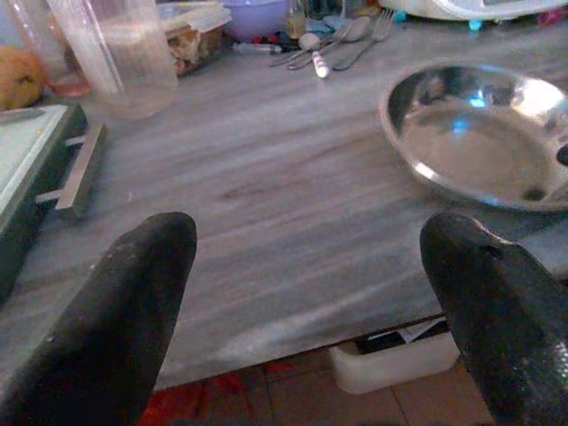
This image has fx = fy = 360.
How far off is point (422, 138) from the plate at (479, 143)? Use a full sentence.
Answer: The distance separating the plate at (479, 143) and point (422, 138) is roughly 3.9cm.
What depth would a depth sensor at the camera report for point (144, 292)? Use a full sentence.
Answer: From the viewpoint of this photo, point (144, 292) is 6.9cm away.
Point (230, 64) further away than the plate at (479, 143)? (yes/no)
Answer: Yes.
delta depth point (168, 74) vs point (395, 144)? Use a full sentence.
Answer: Subtracting the depth of point (395, 144) from that of point (168, 74) gives 16.2cm.
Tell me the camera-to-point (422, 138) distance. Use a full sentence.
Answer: Along the camera's viewing axis, point (422, 138) is 26.1cm out.
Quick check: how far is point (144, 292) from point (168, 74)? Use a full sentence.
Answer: The real-world distance between point (144, 292) and point (168, 74) is approximately 35.7cm.
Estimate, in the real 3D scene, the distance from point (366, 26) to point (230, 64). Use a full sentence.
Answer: The real-world distance between point (366, 26) and point (230, 64) is approximately 21.0cm.
